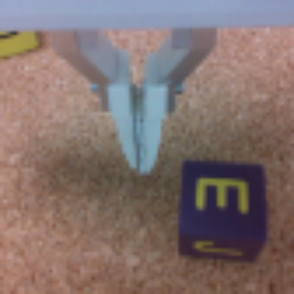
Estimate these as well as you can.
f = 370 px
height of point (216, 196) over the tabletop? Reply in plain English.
Its height is 34 millimeters.

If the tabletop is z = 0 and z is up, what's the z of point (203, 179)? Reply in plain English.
Its height is 33 millimeters.

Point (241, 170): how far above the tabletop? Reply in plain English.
Its height is 34 millimeters.

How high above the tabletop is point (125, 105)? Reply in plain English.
It's 18 millimeters up.

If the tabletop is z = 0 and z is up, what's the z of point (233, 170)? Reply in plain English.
Its height is 33 millimeters.

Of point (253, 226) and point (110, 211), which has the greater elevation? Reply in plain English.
Point (253, 226) is higher.

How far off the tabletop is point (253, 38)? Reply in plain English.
It's 0 millimeters up.

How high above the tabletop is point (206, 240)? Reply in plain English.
Its height is 27 millimeters.

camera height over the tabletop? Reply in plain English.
It's 182 millimeters up.

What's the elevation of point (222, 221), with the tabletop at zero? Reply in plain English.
Its height is 34 millimeters.

